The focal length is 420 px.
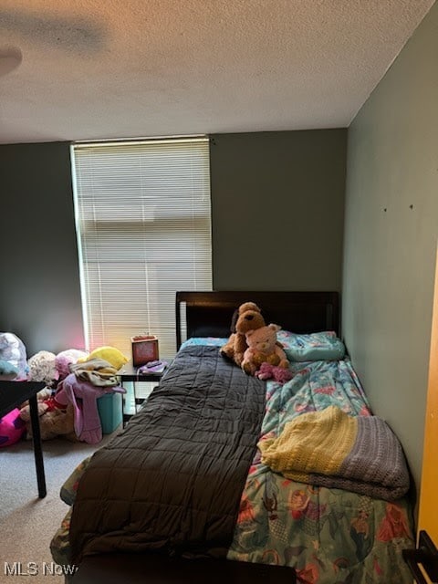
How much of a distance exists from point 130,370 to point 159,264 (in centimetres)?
92

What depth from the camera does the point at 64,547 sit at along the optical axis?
152cm

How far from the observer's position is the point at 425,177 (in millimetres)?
1381

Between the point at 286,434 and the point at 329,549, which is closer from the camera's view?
the point at 329,549

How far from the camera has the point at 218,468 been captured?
157 cm

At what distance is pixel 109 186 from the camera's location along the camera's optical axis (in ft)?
11.5

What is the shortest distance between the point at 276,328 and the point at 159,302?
119 centimetres

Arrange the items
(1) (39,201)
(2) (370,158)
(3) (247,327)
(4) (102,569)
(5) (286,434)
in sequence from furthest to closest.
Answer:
(1) (39,201), (3) (247,327), (2) (370,158), (5) (286,434), (4) (102,569)

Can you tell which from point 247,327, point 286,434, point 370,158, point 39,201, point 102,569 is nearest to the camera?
point 102,569

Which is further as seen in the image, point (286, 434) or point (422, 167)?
point (286, 434)

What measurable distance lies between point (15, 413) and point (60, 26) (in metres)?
2.50

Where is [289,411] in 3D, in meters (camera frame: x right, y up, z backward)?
(0.35, -0.59, -2.07)

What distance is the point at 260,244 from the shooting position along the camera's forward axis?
11.0 feet

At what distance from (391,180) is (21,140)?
293 cm

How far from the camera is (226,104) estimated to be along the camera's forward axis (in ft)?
8.12

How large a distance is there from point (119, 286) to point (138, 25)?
2407 mm

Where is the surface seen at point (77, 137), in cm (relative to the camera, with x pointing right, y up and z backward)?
(-111, 121, -328)

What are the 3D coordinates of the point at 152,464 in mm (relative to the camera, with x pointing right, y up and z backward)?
(-253, -657, -1598)

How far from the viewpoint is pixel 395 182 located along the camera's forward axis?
1.74 metres

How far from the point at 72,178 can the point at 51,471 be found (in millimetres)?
2260

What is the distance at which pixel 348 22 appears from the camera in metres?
1.48

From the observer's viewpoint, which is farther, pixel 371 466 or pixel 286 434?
pixel 286 434

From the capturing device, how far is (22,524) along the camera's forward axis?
2.17 metres
